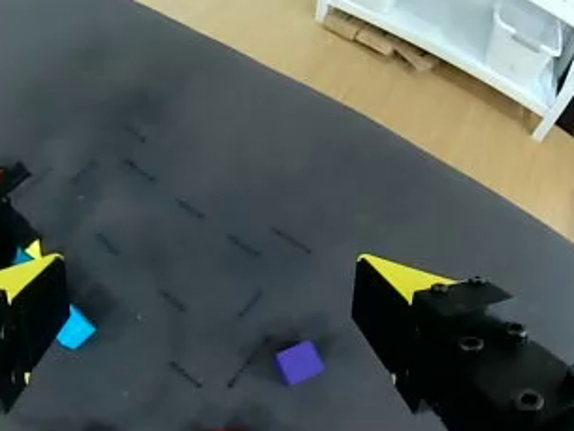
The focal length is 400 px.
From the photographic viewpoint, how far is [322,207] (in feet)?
1.343

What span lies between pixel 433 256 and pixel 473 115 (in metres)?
1.255

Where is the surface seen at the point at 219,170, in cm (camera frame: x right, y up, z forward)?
(-7.2, 4.8, 42.0)

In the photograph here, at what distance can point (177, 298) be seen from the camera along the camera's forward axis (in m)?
0.356

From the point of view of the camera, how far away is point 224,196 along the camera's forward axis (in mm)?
406

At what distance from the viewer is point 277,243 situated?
388mm

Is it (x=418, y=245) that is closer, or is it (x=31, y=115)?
(x=418, y=245)

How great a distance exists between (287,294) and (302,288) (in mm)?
15

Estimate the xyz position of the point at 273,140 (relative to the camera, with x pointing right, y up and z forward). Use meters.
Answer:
(-0.015, 0.084, 0.442)

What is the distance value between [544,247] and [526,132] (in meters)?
1.254

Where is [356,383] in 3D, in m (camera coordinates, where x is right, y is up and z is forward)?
(0.066, -0.153, 0.334)

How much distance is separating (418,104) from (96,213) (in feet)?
4.362

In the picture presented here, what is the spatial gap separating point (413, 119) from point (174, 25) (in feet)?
3.557

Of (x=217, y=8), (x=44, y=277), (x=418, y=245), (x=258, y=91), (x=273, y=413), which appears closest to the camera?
(x=44, y=277)

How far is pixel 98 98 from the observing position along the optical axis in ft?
1.479

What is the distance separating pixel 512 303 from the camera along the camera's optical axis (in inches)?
3.14

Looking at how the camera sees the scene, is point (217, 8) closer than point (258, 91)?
No

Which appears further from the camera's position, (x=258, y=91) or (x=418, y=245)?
(x=258, y=91)

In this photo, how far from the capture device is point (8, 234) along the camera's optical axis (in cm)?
22.1

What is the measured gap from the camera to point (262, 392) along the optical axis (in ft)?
1.068

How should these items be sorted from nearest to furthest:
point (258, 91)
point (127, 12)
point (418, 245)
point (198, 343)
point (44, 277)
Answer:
point (44, 277)
point (198, 343)
point (418, 245)
point (258, 91)
point (127, 12)

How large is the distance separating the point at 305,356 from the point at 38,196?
0.325 meters

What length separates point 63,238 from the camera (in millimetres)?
367
